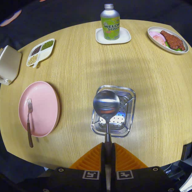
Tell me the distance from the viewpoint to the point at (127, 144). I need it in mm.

234 mm.

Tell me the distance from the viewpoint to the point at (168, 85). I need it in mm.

248 mm.

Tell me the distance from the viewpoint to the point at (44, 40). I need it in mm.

440 mm.

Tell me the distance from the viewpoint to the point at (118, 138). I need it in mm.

243 mm.

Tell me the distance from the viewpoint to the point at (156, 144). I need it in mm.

215 mm.

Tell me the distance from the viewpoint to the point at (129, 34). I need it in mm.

312 mm.

